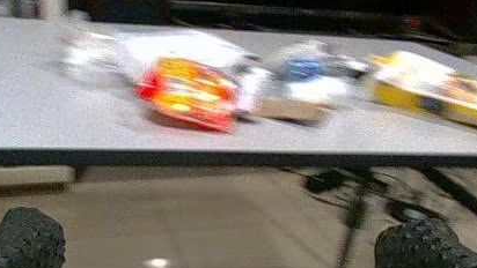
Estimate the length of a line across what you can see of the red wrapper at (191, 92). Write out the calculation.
Actual span: about 10.9 cm
Edges: (141, 77), (235, 105)
Apparent span = sqrt((235 - 141)^2 + (105 - 77)^2) = 98 px
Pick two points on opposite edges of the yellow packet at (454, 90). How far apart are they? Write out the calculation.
Actual span: about 6.0 cm
Edges: (447, 119), (459, 73)
Apparent span = sqrt((459 - 447)^2 + (119 - 73)^2) = 48 px
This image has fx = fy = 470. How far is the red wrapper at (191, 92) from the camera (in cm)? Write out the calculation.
Distance from the camera = focal length * actual span / apparent span = 470 * 10.9 / 98 = 52.3 cm
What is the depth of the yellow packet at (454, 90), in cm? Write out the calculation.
Distance from the camera = focal length * actual span / apparent span = 470 * 6.0 / 48 = 58.8 cm
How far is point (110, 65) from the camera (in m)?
0.614
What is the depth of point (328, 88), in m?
0.589
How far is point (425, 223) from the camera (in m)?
0.090
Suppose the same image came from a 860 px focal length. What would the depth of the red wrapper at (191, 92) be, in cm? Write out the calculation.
Distance from the camera = focal length * actual span / apparent span = 860 * 10.9 / 98 = 95.7 cm
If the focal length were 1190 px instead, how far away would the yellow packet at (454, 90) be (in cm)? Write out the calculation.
Distance from the camera = focal length * actual span / apparent span = 1190 * 6.0 / 48 = 148.8 cm
